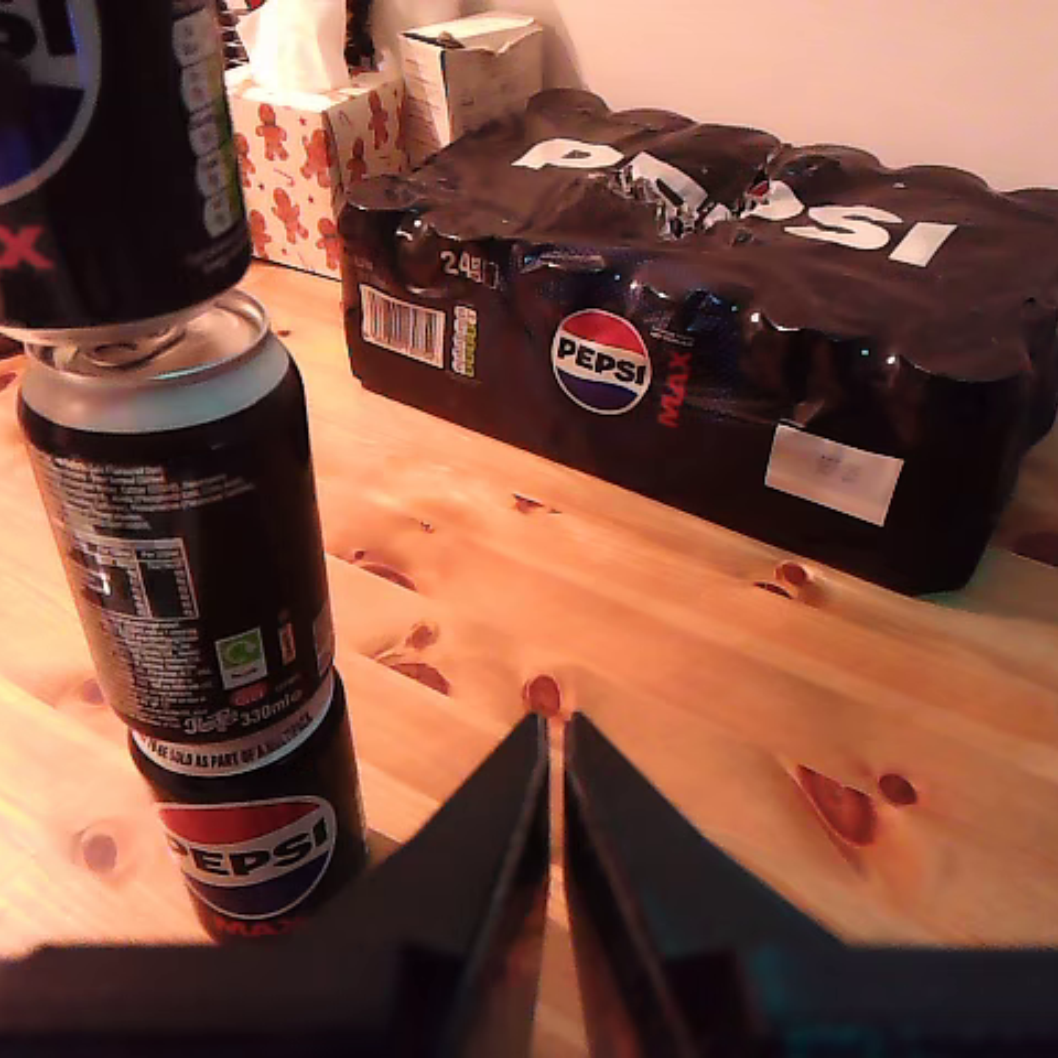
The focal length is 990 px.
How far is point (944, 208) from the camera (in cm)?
56.2
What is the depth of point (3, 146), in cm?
17.1
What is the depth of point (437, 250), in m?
0.54
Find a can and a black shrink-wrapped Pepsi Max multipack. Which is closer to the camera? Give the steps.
Can: at (76, 219), depth ≈ 18.2 cm
Black shrink-wrapped Pepsi Max multipack: at (812, 347), depth ≈ 45.8 cm
Depths: 18.2 < 45.8
Closer: can
